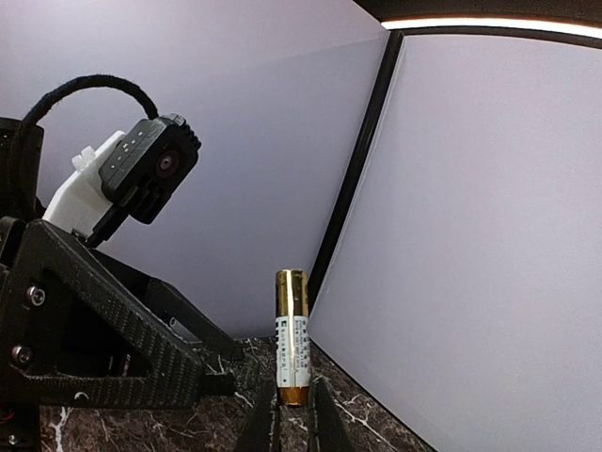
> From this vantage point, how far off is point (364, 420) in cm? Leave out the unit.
61.8
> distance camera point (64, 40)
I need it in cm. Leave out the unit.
39.4
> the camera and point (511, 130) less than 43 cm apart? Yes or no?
No
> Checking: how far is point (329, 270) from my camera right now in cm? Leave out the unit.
93.4
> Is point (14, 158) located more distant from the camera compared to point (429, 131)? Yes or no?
No
